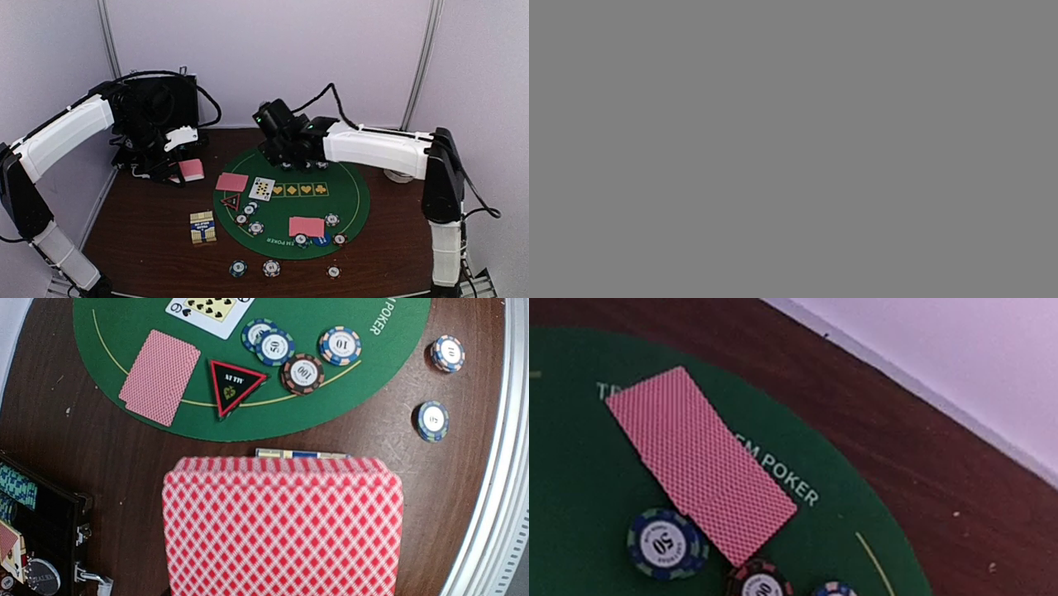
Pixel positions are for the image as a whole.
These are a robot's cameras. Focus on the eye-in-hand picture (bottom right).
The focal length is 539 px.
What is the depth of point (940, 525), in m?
0.417
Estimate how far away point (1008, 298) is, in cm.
41.2
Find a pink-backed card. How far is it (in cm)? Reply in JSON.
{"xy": [701, 465], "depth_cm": 33.2}
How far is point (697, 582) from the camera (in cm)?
29.8
